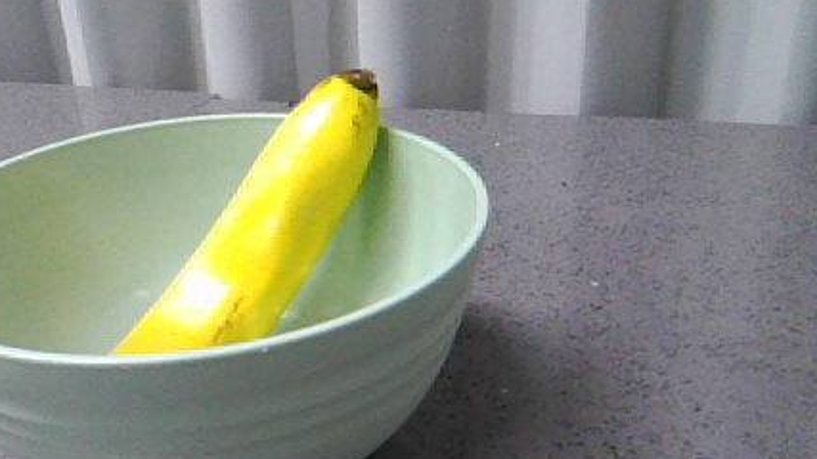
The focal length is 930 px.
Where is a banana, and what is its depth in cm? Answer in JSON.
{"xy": [261, 249], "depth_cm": 34.8}
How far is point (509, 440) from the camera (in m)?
0.344
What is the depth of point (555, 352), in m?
0.394
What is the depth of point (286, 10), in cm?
75.2
